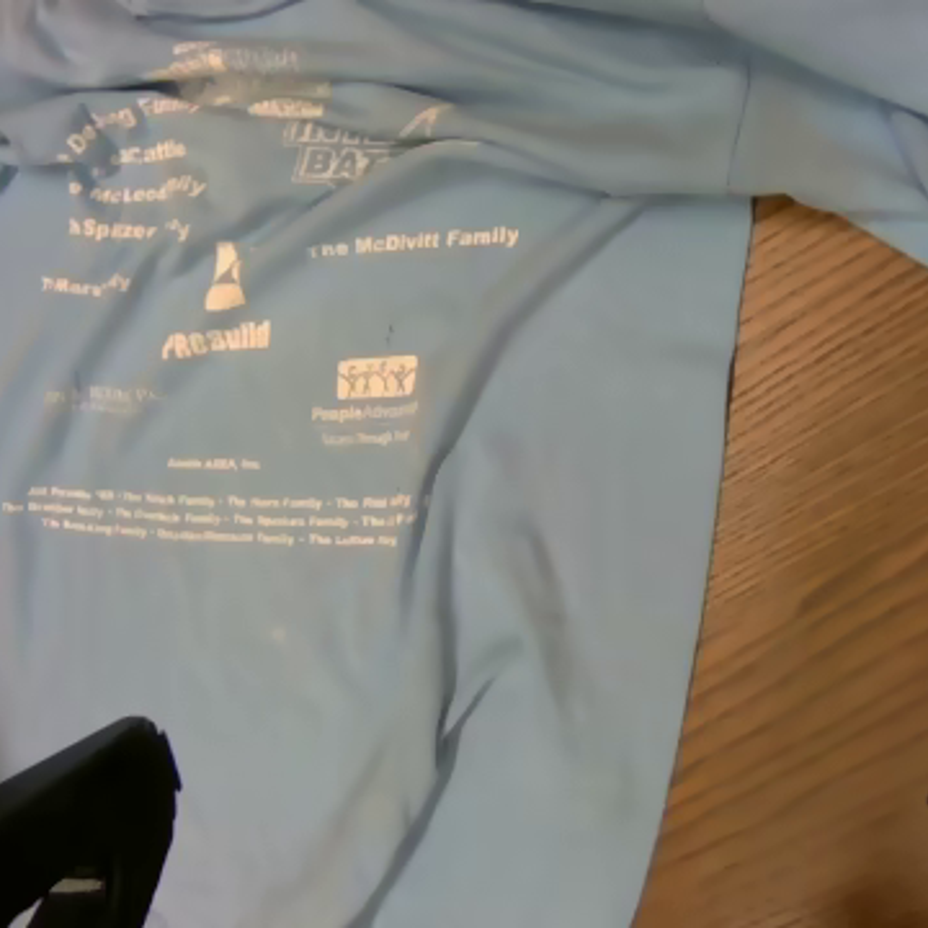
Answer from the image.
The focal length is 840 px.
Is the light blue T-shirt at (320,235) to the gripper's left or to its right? Easy: left.
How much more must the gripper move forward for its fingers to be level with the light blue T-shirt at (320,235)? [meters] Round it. Roughly 0.32 meters ahead of the tips.
